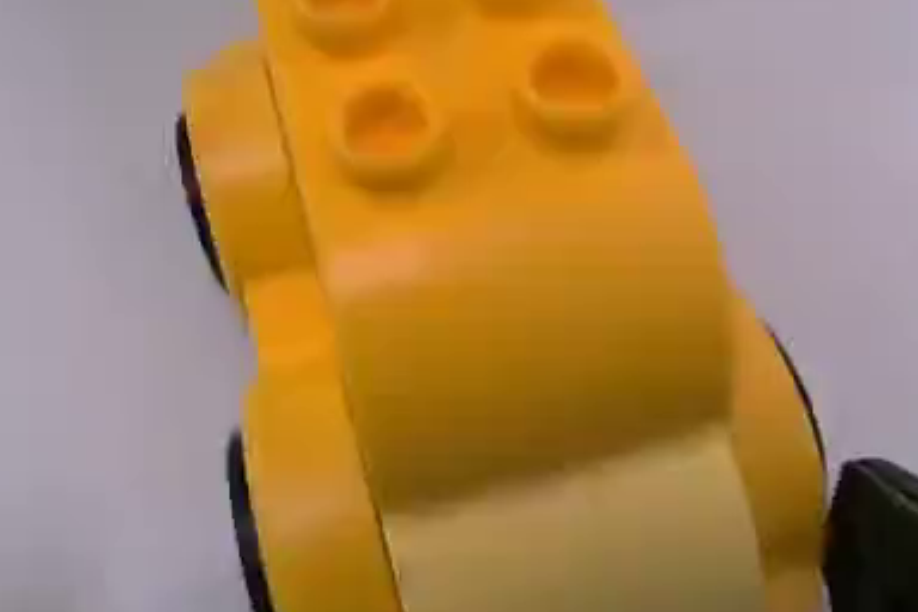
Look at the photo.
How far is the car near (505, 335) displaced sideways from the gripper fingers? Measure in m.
0.010 meters right

